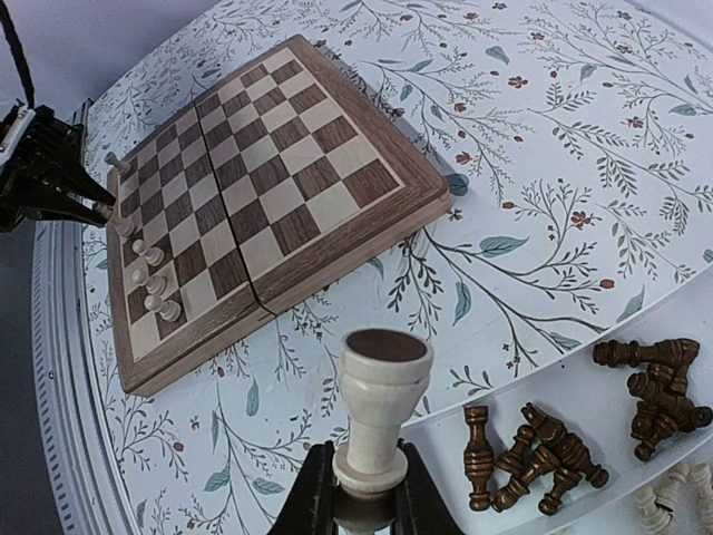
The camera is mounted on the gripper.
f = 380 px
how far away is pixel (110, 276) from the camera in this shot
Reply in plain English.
Around 30.5 cm.
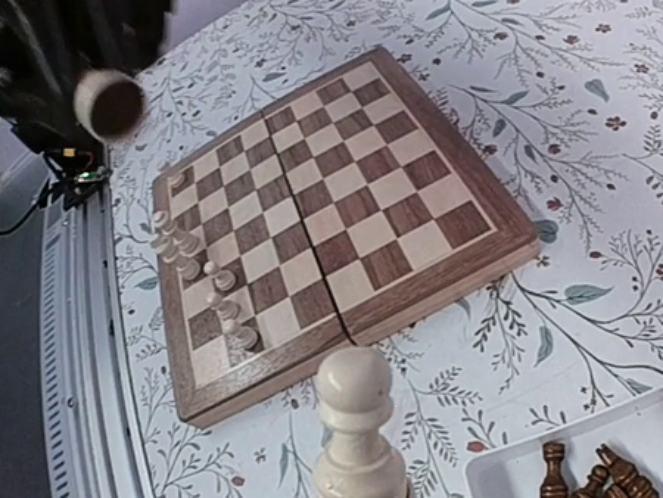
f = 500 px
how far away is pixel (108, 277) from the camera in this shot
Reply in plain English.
Around 51.1 cm.
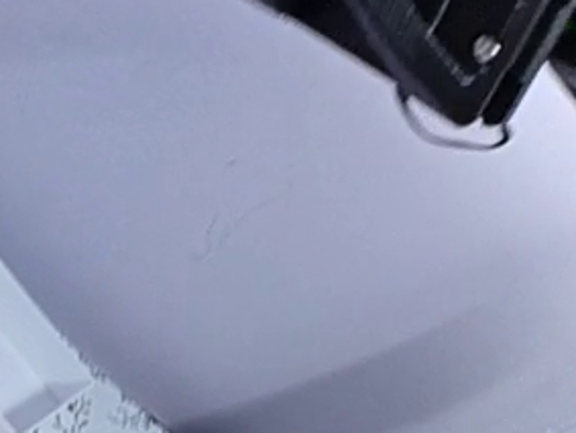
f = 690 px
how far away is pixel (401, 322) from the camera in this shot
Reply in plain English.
Around 60.1 cm.
